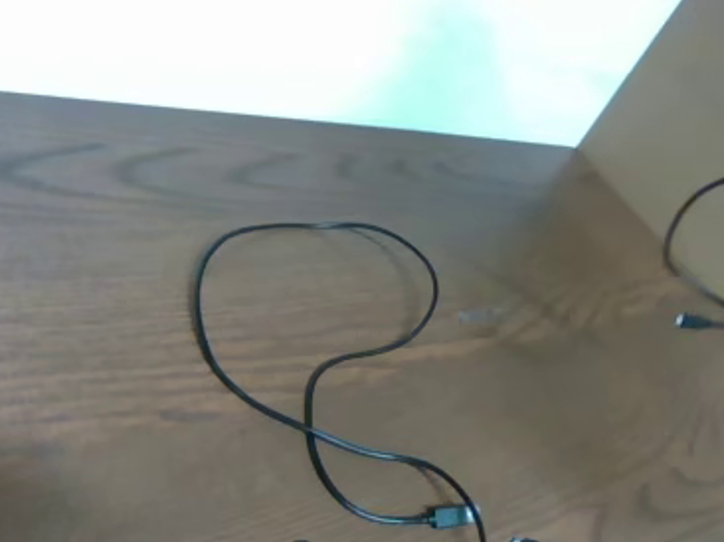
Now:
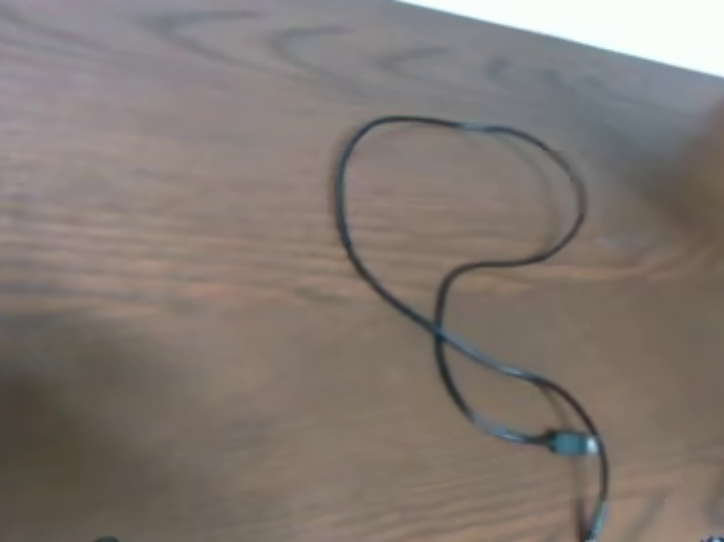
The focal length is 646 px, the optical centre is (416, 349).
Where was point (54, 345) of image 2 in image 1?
out of view
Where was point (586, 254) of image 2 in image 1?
[447, 330]
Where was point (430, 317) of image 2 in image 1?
[299, 417]
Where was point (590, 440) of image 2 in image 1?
[467, 510]
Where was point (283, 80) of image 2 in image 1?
[132, 206]
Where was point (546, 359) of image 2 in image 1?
[419, 437]
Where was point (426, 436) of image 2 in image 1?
[306, 535]
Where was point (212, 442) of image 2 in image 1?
out of view
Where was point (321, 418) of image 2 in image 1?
[197, 538]
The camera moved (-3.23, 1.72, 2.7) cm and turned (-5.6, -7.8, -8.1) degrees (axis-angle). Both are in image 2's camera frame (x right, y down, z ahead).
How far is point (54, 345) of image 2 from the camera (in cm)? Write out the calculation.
Match in image 1: out of view, so can't triangulate
Depth ≈ 32.4 cm
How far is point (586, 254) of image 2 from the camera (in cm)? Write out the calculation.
Match in image 1: (447, 330)
Lens distortion: small
Without the rotation = (447, 330) rotated by (5.6, 7.8, 8.1) degrees = (544, 277)
Disparity in x = 544 − 586 = -42 px
Pixels from centre = 544 − 416 = 128 px
Depth = (focal length × move right − pixels from centre × move ahead) ÷ disparity = (646 × (-3.23) − 128 × 2.7) ÷ (-42) = (-2086.58 − 345.6) ÷ (-42) = -2432.18 ÷ (-42) = 57.9 cm
